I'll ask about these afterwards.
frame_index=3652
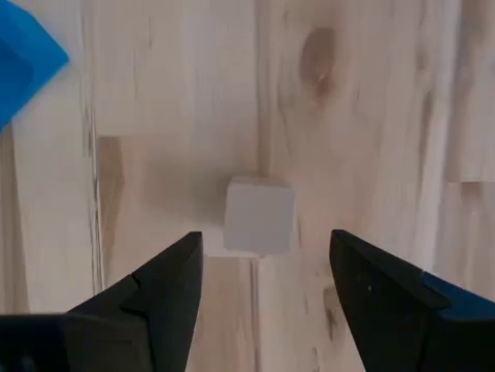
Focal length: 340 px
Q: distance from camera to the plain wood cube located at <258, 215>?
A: 14.7 centimetres
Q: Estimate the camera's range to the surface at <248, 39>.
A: 16.3 centimetres
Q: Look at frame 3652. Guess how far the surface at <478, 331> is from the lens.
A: 4.9 centimetres
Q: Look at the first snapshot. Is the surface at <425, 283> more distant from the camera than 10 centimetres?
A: no
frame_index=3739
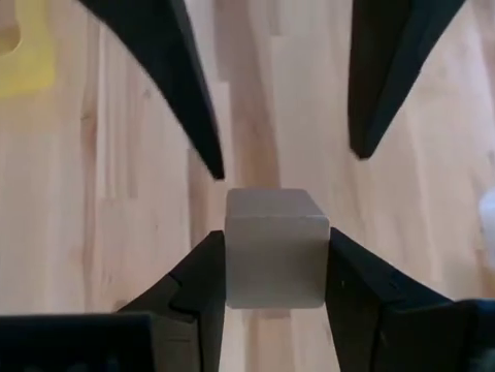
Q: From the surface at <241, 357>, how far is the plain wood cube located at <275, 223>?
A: 24.2 centimetres
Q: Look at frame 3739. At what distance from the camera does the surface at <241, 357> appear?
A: 29.5 centimetres
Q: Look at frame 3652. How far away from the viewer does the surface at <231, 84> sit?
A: 16.6 centimetres
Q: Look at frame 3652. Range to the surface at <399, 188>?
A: 17.4 centimetres
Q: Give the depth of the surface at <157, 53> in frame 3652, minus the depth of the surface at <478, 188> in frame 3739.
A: -17.0 centimetres
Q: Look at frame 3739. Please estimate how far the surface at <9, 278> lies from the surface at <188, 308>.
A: 31.7 centimetres
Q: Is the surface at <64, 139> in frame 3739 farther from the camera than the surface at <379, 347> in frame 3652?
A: yes
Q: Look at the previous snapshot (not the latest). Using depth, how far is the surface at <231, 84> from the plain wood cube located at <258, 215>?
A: 6.7 centimetres
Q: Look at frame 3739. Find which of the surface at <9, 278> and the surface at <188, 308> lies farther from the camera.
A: the surface at <9, 278>
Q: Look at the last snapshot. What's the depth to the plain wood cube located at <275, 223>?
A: 9.8 centimetres
